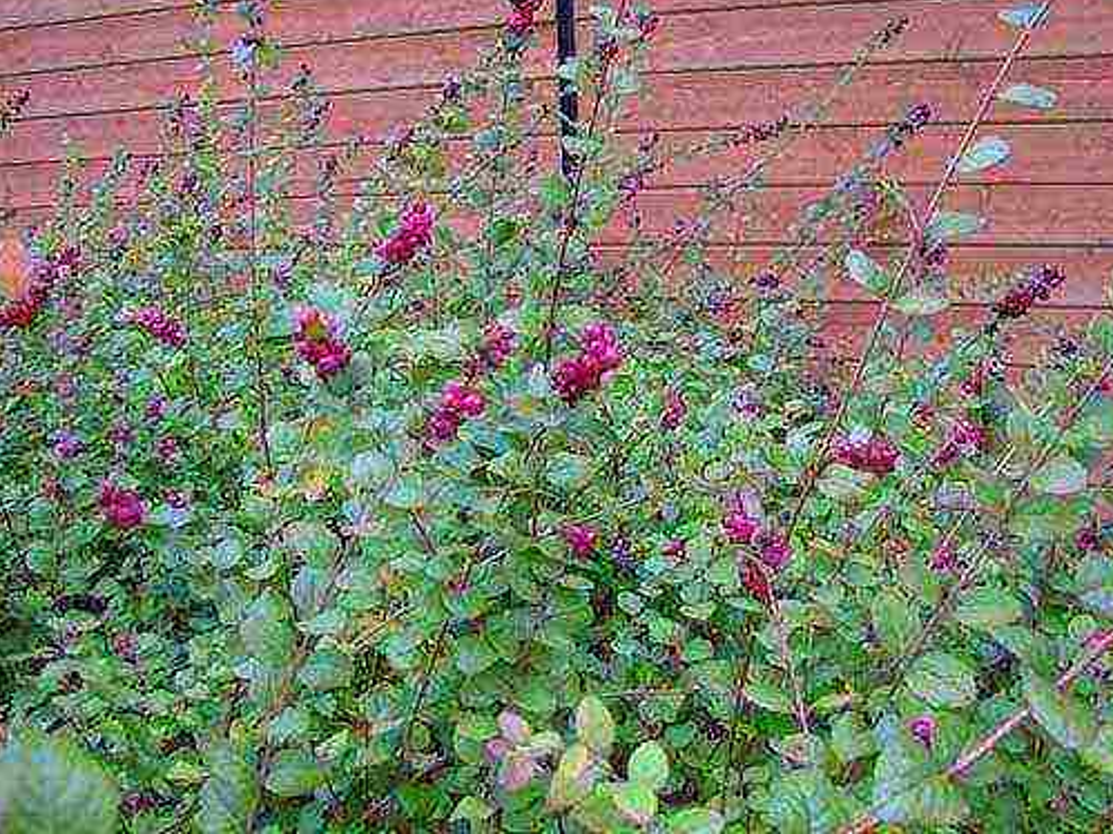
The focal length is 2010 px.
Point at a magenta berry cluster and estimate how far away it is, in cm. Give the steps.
Position in the image: (587, 364)
Endpoints: (563, 398), (612, 326)
Apparent size = sqrt((612 - 563)^2 + (398 - 326)^2) = 87 px
True size: about 4.6 cm
Depth = focal length * true size / apparent size = 2010 * 4.6 / 87 = 106.3 cm
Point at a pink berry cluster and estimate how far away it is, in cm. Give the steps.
Position in the image: (759, 545)
Endpoints: (737, 498), (770, 596)
Apparent size = sqrt((770 - 737)^2 + (596 - 498)^2) = 103 px
True size: about 6.1 cm
Depth = focal length * true size / apparent size = 2010 * 6.1 / 103 = 119.0 cm
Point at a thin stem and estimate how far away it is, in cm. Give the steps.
Position in the image: (255, 275)
Endpoints: (250, 70), (268, 476)
Apparent size = sqrt((268 - 250)^2 + (476 - 70)^2) = 406 px
True size: about 33.3 cm
Depth = focal length * true size / apparent size = 2010 * 33.3 / 406 = 164.9 cm
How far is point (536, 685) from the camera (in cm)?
119.3
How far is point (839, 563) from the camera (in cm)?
125.6
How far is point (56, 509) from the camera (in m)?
1.705
